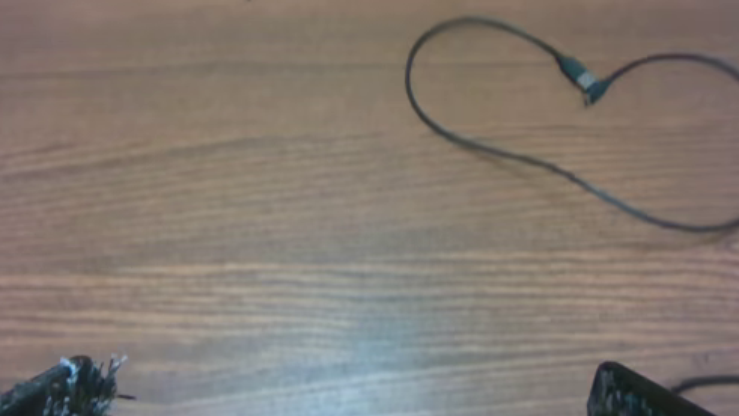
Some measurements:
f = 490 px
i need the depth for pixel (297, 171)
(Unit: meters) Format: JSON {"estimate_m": 0.386}
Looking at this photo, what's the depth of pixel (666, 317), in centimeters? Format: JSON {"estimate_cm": 32.7}
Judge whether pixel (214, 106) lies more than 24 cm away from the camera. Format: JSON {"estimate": true}
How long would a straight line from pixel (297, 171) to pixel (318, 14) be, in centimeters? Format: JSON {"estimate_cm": 21.1}
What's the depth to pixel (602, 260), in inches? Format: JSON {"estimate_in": 13.8}
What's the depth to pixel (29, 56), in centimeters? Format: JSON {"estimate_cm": 45.7}
